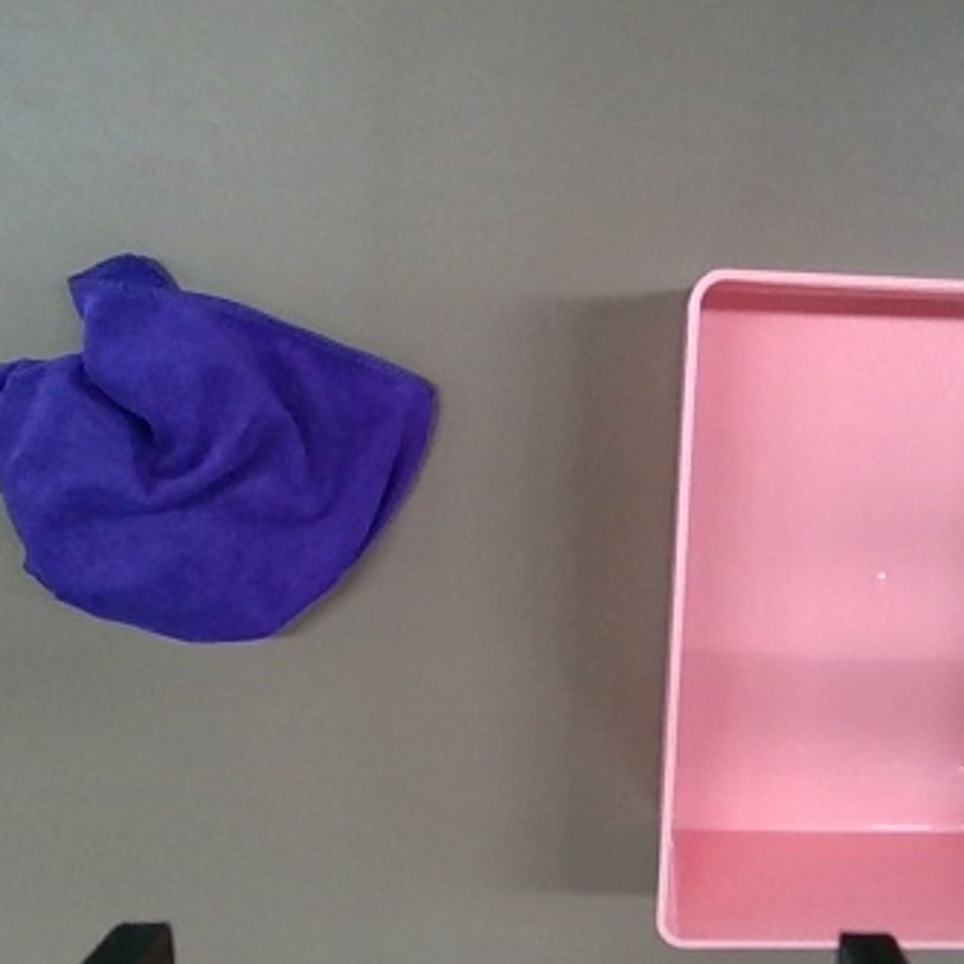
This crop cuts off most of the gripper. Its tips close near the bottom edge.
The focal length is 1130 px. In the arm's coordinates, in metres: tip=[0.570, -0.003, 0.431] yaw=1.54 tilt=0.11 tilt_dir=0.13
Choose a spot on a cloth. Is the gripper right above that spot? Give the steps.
Cloth: pixel (198, 468)
Going straight down, the gripper lands at: (546, 476)
Gap right in the picture: about -0.168 m
Gap up in the picture: about 0.013 m
Picture right, in the arm's axes = (cos(yaw), sin(yaw)) = (cos(1.54), sin(1.54)) = (0.031, 1.000)
Picture up, in the arm's axes = (-sin(yaw), cos(yaw)) = (-1.000, 0.031)
Move = gap right * picture right + gap up * picture up = -0.168 * (0.031, 1.000) + 0.013 * (-1.000, 0.031) = (-0.018, -0.168) m
New position = tip + move = (0.570, -0.003) + (-0.018, -0.168) = (0.552, -0.171) m
Distance to move = sqrt((-0.018)^2 + (-0.168)^2) = 0.169 m
Lined up (within 0.02 m)? 0.169 >= 0.02, so no
